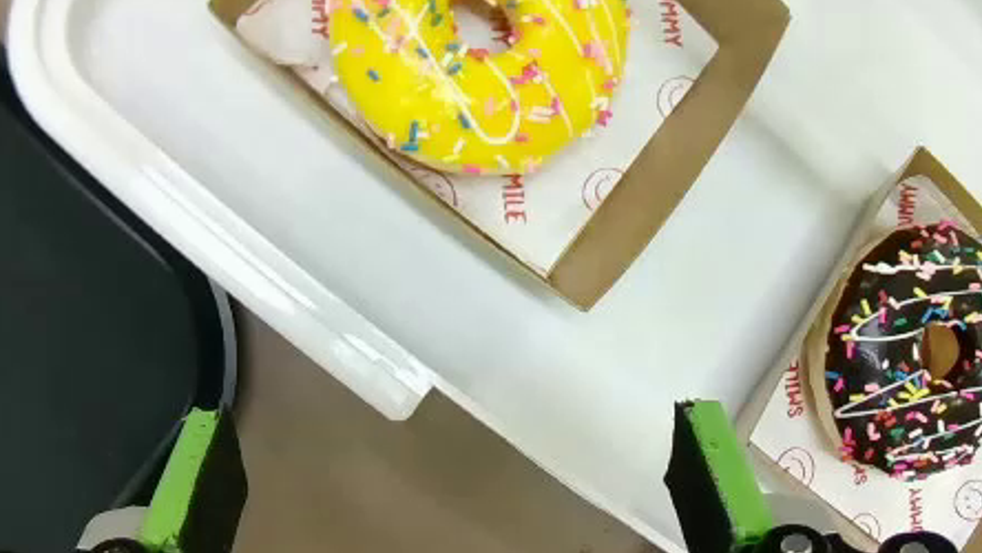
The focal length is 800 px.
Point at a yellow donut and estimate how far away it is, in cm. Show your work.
Position in the image: (465, 109)
Edge pixels: (330, 27), (627, 27)
Apparent span = 627 - 330 = 297 px
Physical span ≈ 9.0 cm
Distance from the camera = focal length · physical span / apparent span = 800 · 9.0 / 297 = 24.2 cm
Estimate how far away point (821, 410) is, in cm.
25.0
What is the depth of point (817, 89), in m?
0.295
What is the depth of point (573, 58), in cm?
23.3
